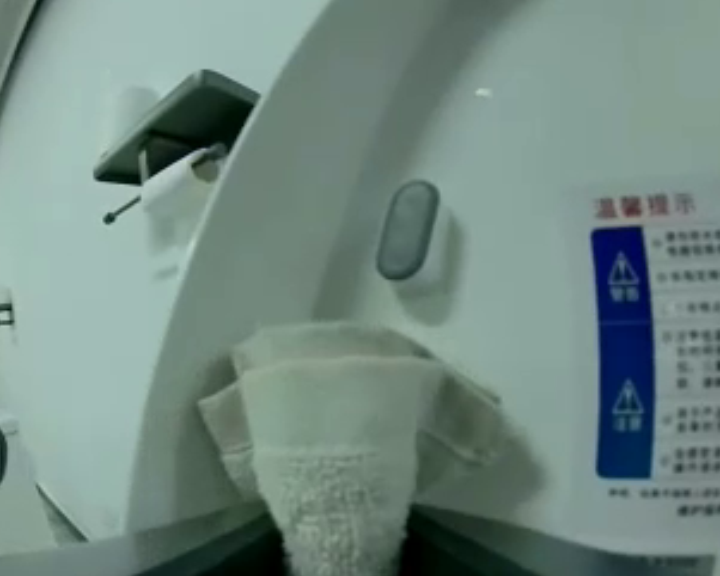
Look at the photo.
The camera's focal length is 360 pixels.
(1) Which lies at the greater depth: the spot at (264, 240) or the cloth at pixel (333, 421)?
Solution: the spot at (264, 240)
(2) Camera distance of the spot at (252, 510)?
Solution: 8.3 cm
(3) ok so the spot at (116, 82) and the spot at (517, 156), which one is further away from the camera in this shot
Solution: the spot at (116, 82)
